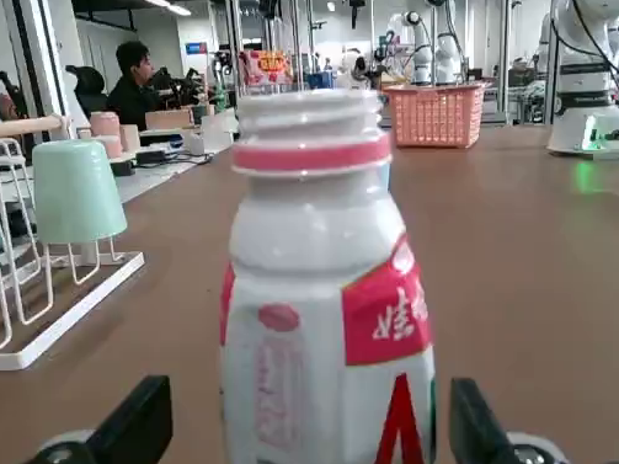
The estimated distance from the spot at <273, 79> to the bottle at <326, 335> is 1479 millimetres.
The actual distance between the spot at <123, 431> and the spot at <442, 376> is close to 256 millimetres.
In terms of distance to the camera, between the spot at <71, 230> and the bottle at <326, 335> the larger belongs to the spot at <71, 230>.
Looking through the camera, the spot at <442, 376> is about 327 millimetres away.
